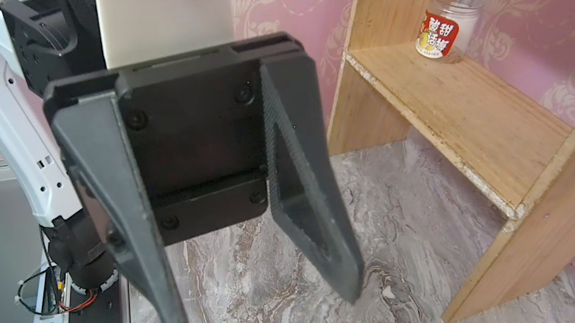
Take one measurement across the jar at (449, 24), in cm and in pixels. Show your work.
Actual size: about 7.8 cm
Endpoints: (425, 16), (472, 32)
Size in the image = sqrt((472 - 425)^2 + (32 - 16)^2) = 50 px
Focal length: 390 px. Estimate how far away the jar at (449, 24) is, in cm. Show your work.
Depth = focal length * actual size / size in the image = 390 * 7.8 / 50 = 60.8 cm
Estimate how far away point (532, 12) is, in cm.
67.2
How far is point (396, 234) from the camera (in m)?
0.683
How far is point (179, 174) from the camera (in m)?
0.160
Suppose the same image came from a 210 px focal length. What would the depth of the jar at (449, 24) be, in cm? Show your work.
Depth = focal length * actual size / size in the image = 210 * 7.8 / 50 = 32.8 cm
